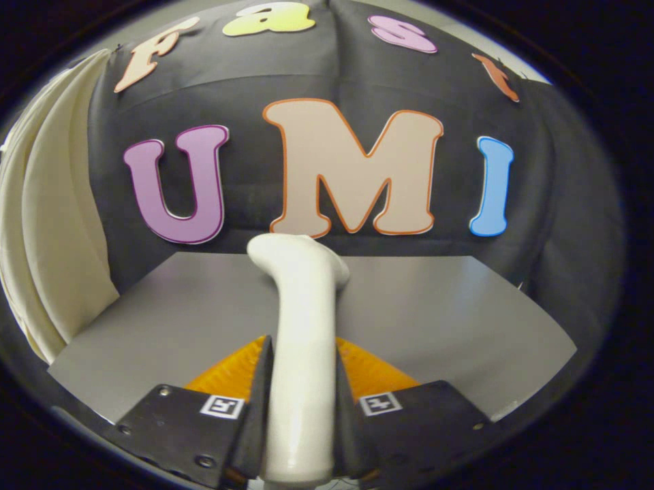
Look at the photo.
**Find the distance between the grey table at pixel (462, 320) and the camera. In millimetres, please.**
About 184 millimeters.

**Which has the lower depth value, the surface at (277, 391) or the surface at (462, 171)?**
The surface at (277, 391).

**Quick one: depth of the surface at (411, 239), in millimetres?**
About 471 millimeters.

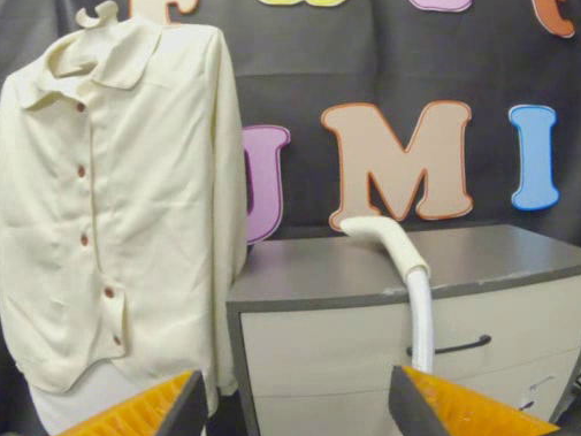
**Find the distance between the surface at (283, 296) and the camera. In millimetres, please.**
About 415 millimeters.

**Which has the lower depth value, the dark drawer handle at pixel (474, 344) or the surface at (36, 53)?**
The dark drawer handle at pixel (474, 344).

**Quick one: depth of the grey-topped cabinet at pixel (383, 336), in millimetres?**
About 415 millimeters.

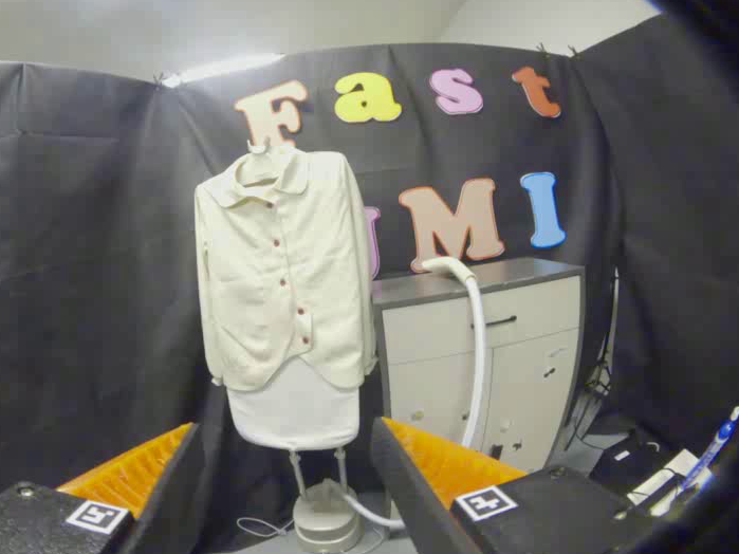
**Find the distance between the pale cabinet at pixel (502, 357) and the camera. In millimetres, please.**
About 772 millimeters.

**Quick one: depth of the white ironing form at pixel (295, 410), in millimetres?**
About 782 millimeters.

